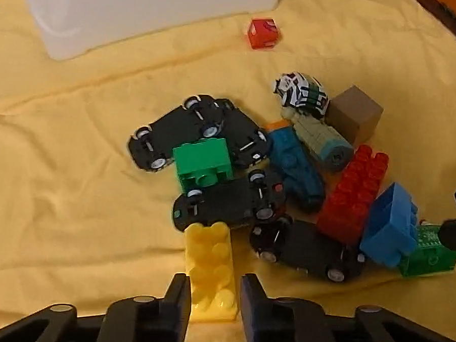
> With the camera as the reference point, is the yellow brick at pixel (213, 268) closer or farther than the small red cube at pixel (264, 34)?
closer
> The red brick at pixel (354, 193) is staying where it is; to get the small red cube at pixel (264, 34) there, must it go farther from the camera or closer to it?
closer
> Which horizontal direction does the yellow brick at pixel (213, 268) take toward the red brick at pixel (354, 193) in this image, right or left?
right
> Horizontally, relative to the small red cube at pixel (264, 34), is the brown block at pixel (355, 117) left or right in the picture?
right
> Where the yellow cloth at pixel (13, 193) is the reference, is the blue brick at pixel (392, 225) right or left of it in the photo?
right
